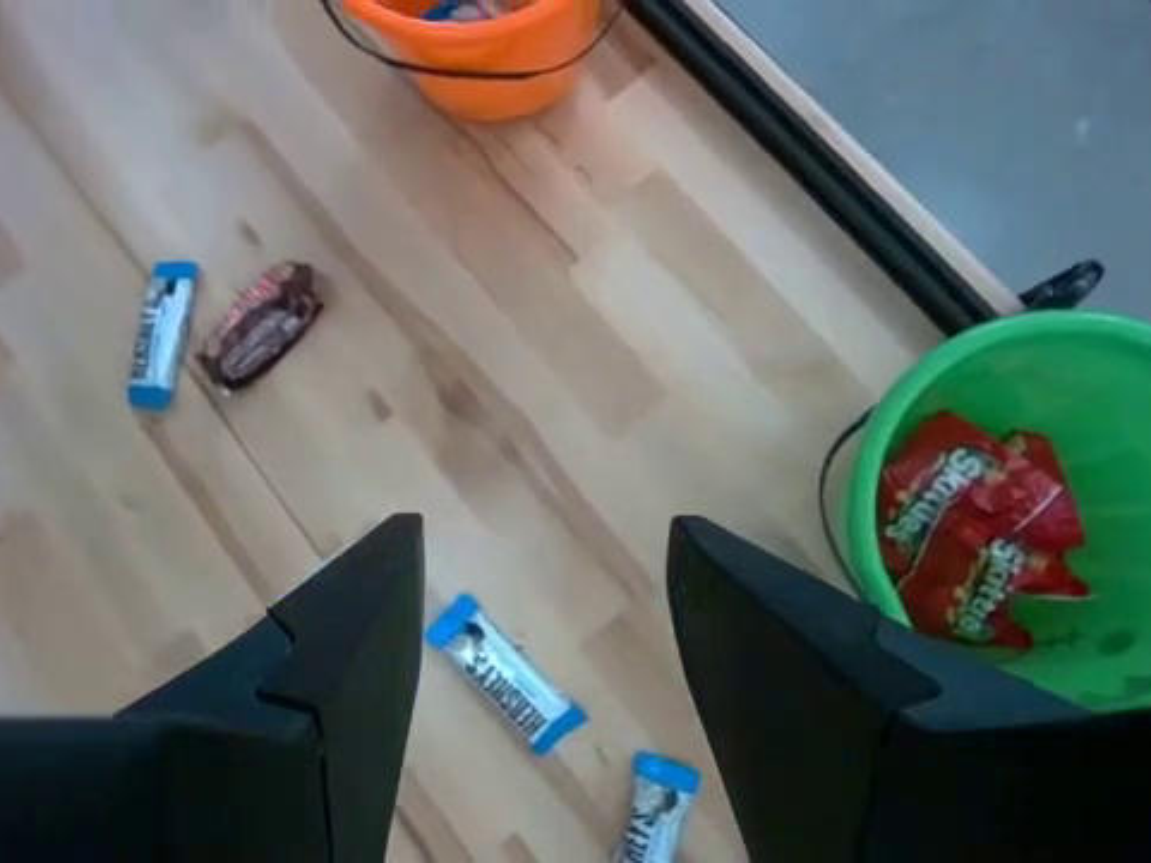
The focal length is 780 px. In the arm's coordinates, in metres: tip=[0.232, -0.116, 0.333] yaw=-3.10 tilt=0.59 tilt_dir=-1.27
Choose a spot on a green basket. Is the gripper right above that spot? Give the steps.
Green basket: pixel (1145, 382)
Where the gripper would land: (614, 582)
Gap right in the image ~ 0.218 m
Gap up in the image ~ 0.078 m
Image right, in the arm's axes = (cos(yaw), sin(yaw)) = (cos(-3.10), sin(-3.10)) = (-0.999, -0.042)
Image up, in the arm's axes = (-sin(yaw), cos(yaw)) = (0.042, -0.999)
Move = gap right * image right + gap up * image up = 0.218 * (-0.999, -0.042) + 0.078 * (0.042, -0.999) = (-0.215, -0.087) m
Goal = tip + move = (0.232, -0.116) + (-0.215, -0.087) = (0.017, -0.203) m
Length of the move = sqrt((-0.215)**2 + (-0.087)**2) = 0.232 m
Lined up (within 0.02 m)? 0.232 >= 0.02, so no
